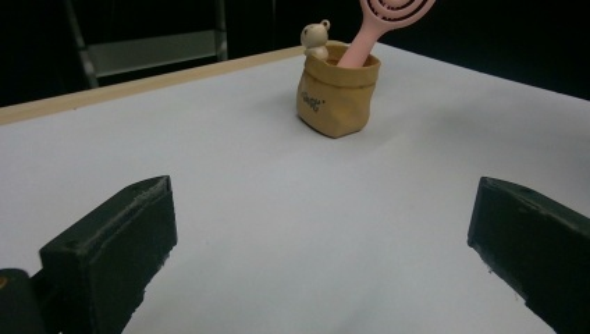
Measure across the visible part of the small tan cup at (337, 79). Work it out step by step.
Actual size ≈ 10.6 cm
Edge pixels: (325, 136), (345, 46)
Apparent size = √((345 − 325)² + (136 − 46)²) = 92 px
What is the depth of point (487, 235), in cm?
7.4
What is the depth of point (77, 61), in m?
1.380
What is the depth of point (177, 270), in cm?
18.5
